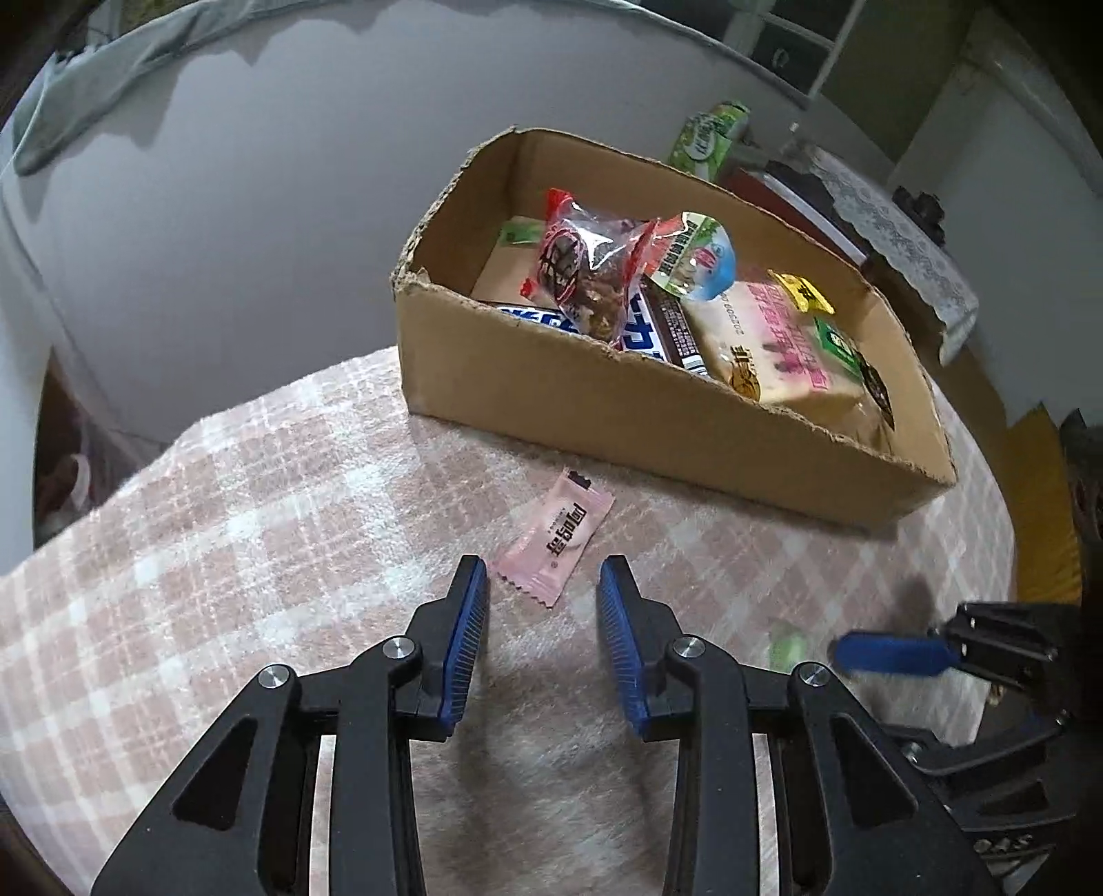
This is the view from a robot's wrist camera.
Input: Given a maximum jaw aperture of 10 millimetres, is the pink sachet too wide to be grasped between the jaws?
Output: yep
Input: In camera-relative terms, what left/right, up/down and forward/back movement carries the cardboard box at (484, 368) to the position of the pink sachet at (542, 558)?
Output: right 18 millimetres, down 61 millimetres, forward 16 millimetres
